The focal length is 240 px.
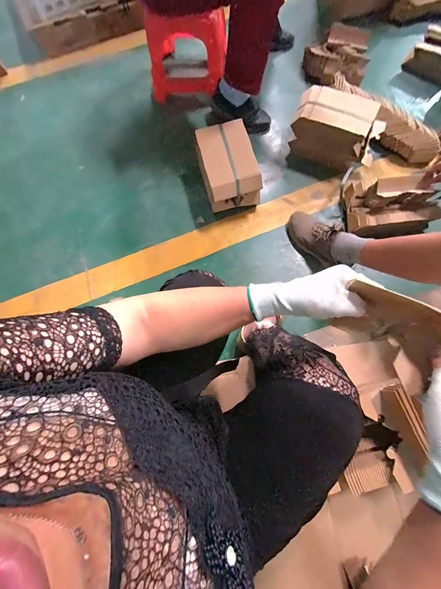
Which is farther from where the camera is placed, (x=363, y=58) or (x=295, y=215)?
(x=363, y=58)

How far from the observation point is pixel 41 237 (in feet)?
2.836

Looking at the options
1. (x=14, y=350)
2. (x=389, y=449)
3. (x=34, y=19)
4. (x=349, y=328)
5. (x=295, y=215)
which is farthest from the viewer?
(x=34, y=19)

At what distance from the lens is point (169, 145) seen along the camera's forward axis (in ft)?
3.078

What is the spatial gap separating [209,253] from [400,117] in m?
0.820

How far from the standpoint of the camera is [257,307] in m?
0.310

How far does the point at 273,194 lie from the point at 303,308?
0.730 metres

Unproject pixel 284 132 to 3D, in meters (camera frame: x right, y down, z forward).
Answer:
(0.248, -0.624, 0.929)

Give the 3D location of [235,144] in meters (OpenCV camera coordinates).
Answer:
(0.047, -0.468, 0.753)

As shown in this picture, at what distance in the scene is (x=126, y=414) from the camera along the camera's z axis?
0.742 feet

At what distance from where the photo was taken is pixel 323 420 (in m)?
0.319

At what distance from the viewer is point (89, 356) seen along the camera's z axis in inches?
9.35

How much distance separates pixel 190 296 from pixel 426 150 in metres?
1.028

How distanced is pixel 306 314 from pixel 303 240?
53.8cm

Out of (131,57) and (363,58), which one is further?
(131,57)

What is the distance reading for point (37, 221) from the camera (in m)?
0.871

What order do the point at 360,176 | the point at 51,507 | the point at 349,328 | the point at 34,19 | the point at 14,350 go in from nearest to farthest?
the point at 51,507, the point at 14,350, the point at 349,328, the point at 360,176, the point at 34,19

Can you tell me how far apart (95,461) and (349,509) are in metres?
0.529

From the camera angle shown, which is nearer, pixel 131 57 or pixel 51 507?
pixel 51 507

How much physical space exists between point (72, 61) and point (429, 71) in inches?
63.73

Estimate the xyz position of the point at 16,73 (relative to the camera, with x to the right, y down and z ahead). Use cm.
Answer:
(-96.2, -104.0, 113.2)

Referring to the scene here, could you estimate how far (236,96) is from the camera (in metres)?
0.864

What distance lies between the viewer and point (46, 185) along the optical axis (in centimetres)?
87.9
